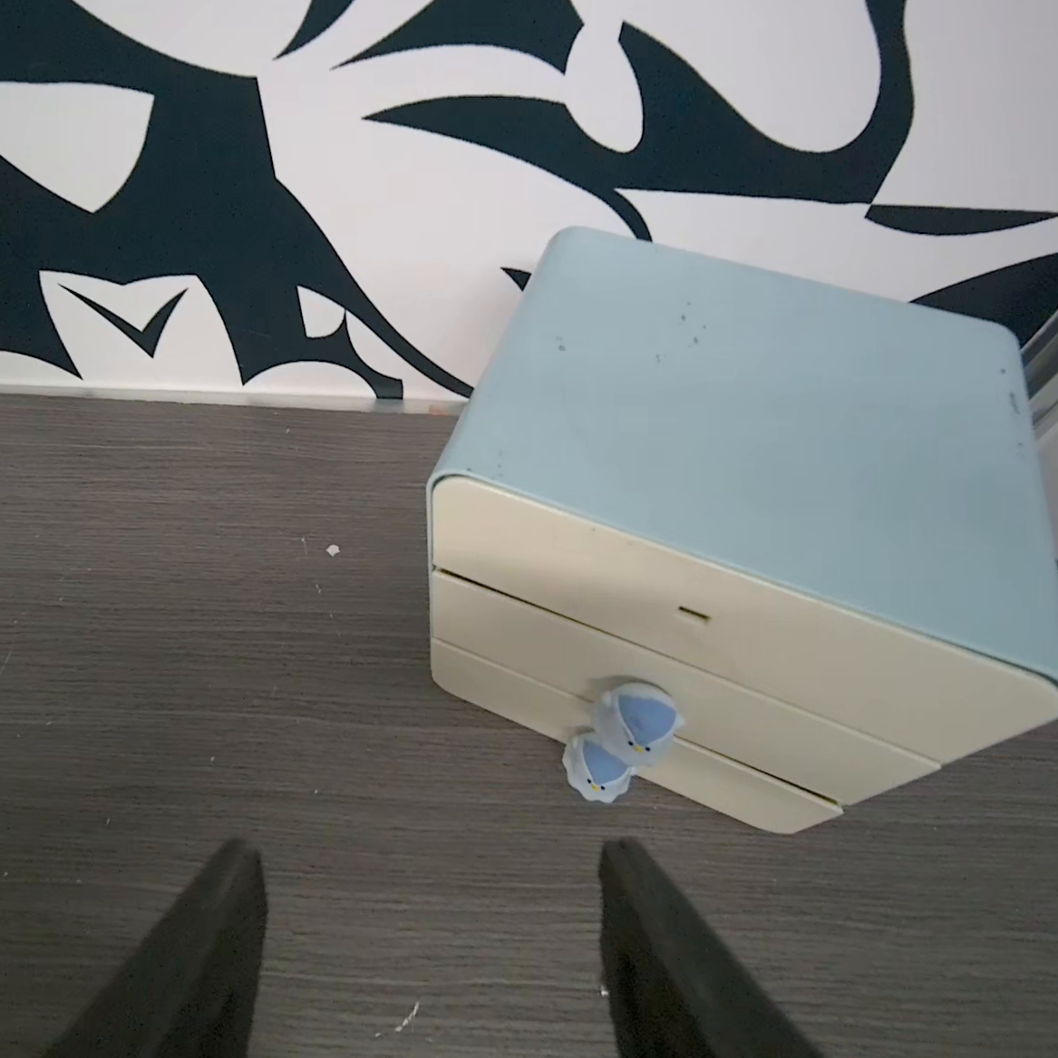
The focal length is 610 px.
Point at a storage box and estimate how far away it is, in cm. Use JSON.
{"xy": [737, 508], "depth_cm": 17.3}
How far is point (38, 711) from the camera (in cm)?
30.0
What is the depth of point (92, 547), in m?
0.352
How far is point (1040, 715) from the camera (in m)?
0.156
